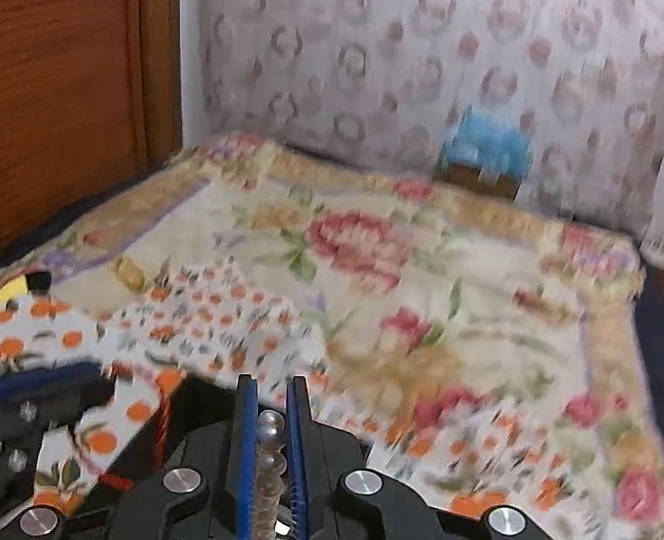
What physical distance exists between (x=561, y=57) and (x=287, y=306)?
1.60 meters

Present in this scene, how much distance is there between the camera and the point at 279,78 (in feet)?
6.62

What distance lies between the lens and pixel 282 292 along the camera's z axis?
0.90m

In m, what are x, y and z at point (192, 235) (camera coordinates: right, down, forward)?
(-0.314, -0.078, 1.008)

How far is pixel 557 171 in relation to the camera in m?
1.80

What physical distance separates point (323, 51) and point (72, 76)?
1238 mm

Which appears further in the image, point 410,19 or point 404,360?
point 410,19

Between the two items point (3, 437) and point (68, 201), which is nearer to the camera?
point (3, 437)

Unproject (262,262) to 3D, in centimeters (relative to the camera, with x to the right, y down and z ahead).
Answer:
(-14.8, -1.7, 98.3)

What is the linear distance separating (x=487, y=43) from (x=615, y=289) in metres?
1.16

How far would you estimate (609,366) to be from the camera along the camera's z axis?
81.7cm

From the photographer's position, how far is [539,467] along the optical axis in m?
0.60

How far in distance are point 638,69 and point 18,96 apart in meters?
2.09

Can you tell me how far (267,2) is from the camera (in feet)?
6.00

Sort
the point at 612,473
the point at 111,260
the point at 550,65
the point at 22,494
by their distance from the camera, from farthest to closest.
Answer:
the point at 550,65, the point at 111,260, the point at 612,473, the point at 22,494

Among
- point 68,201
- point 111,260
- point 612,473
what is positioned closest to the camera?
point 612,473

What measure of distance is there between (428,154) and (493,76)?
469mm

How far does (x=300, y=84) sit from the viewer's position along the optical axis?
6.592ft

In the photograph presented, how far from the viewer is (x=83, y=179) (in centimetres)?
107.3

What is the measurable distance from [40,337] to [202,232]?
27.27 inches

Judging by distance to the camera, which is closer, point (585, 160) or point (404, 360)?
point (404, 360)

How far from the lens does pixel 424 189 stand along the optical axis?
1.33 m

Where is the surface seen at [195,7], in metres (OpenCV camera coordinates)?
(-0.622, -1.285, 1.906)
